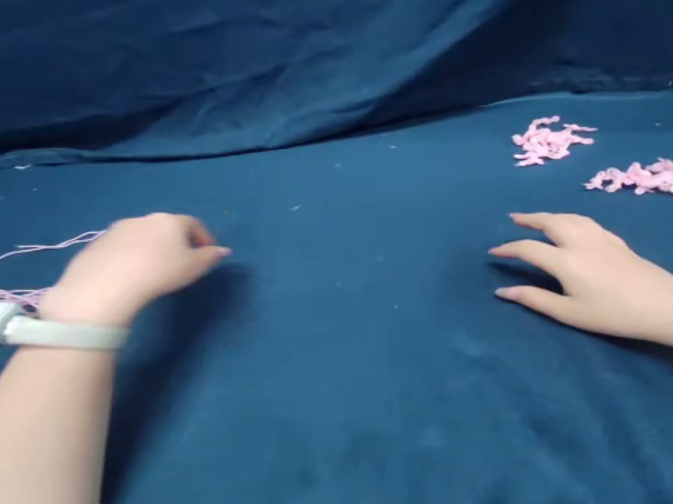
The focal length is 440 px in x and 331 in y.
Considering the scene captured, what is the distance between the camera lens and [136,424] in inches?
11.94

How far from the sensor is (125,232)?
0.30 metres

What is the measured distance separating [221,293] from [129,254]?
124 millimetres

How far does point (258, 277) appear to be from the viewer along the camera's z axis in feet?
1.33

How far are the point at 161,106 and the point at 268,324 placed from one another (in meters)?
0.53

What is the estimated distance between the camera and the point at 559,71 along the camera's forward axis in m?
0.61

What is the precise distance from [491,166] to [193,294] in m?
0.37

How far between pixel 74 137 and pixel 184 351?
0.61 metres

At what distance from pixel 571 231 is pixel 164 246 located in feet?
0.91

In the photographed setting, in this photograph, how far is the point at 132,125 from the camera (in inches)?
27.99

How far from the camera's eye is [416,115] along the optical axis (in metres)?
0.65

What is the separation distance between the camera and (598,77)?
1.940ft

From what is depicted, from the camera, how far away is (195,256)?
32.5cm

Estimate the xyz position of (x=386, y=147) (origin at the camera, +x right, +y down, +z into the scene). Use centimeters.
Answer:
(7.4, -19.6, 60.5)

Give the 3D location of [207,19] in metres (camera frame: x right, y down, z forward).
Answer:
(-0.161, -0.397, 0.573)

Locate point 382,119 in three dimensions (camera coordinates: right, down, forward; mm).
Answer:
(71, -263, 637)

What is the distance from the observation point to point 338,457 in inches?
9.93

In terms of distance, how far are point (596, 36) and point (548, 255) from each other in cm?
51.5
